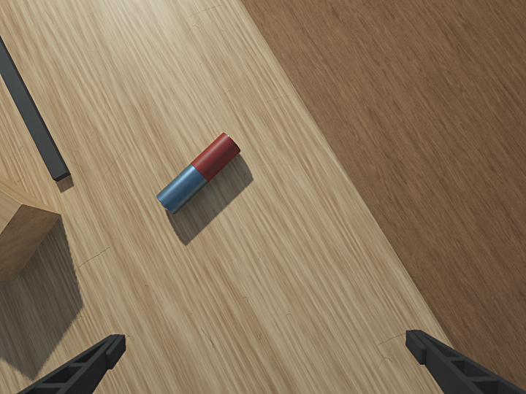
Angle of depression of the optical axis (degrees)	79 degrees
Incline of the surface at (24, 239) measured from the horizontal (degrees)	90 degrees
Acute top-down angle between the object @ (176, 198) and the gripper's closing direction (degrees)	44 degrees
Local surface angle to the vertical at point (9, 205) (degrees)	90 degrees
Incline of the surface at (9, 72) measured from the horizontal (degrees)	0 degrees
